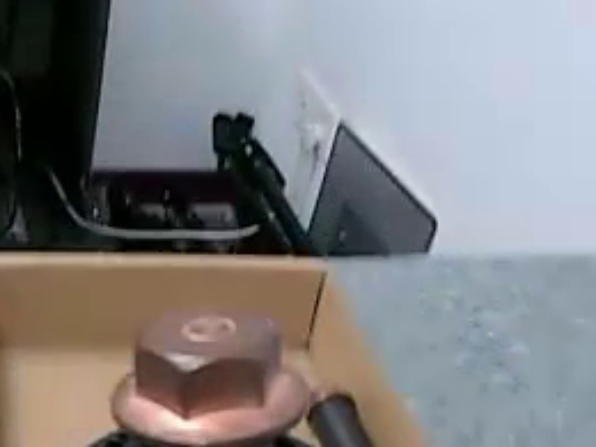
(1) What depth does the camera see the copper bolt at (205, 397) at (mm)?
Solution: 119
(2) For this image, determine the depth of the spot at (166, 267). In mm, please.
Solution: 417
(3) how far between the copper bolt at (205, 397) and the spot at (530, 411)
In mm, please.
Solution: 360
(4) What's nearer the camera in this picture, the spot at (587, 51) or the spot at (338, 40)?
Solution: spot at (587, 51)
